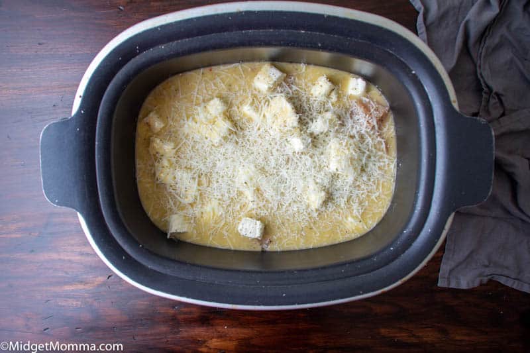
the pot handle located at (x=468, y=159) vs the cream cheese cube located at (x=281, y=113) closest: pot handle
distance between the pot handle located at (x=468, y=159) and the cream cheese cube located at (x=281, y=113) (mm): 192
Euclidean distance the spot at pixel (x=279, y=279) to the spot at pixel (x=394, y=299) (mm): 178
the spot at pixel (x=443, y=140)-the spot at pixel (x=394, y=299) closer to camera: spot at pixel (x=443, y=140)
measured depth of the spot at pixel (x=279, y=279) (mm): 458
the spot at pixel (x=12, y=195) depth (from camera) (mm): 553
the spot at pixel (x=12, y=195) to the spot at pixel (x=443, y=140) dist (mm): 489
